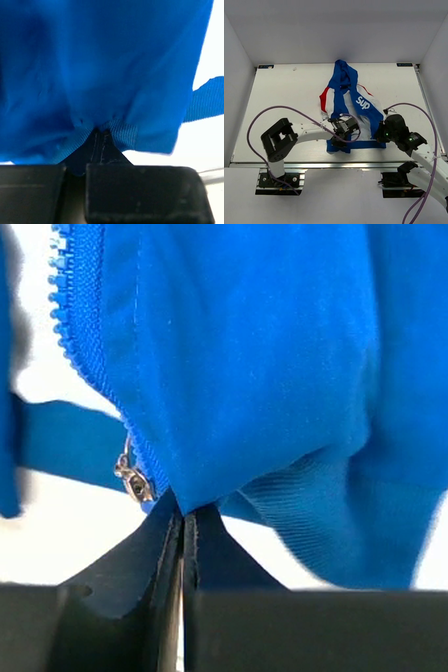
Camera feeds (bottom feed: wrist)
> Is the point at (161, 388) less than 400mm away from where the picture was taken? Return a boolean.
True
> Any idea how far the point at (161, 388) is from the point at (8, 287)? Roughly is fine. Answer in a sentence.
The straight-line distance between the point at (161, 388) and the point at (8, 287) is 133mm.
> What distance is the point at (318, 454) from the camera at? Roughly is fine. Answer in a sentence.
The depth of the point at (318, 454) is 155mm.
